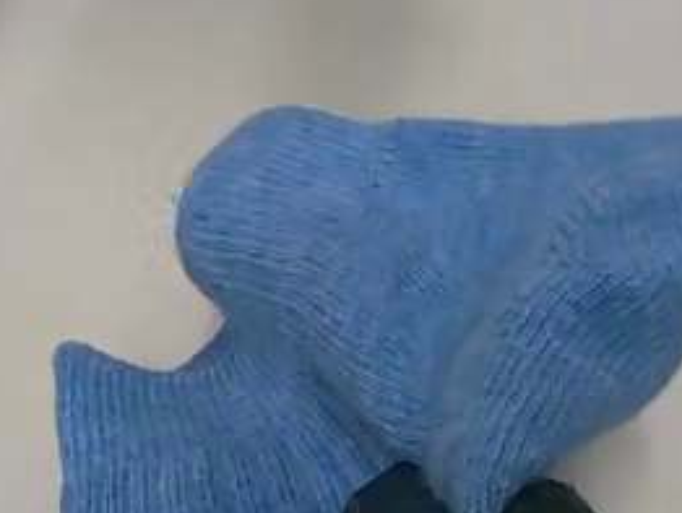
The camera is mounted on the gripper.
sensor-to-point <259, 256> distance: 12 centimeters.
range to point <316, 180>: 13 centimeters.
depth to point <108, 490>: 11 centimeters.
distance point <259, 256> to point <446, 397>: 4 centimeters.
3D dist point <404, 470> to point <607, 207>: 4 centimeters.
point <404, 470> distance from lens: 9 centimeters.
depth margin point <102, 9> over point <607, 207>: 14 centimeters.
